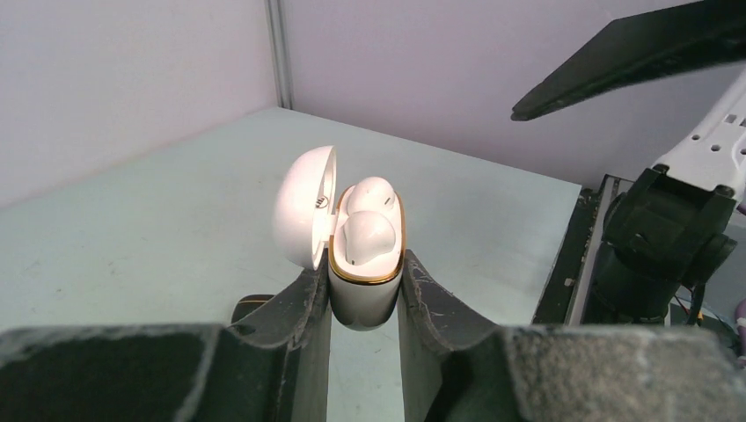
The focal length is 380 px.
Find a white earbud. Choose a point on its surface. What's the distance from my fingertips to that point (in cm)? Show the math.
Where the fingertips would meet: at (369, 257), depth ≈ 14.9 cm
White earbud: at (369, 229), depth ≈ 11.1 cm
Forward = object depth - fingertip depth = 11.1 - 14.9 = -3.8 cm
Right of the fingertips ≈ 0.1 cm
Down from the fingertips ≈ -1.3 cm
Distance = √(forward² + right² + down²) = √((-3.8)² + 0.1² + (-1.3)²) = 4.0 cm
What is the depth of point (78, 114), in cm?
59.4
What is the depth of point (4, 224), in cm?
51.6
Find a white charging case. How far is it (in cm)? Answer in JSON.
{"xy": [309, 220], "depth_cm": 10.2}
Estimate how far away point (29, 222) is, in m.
0.52
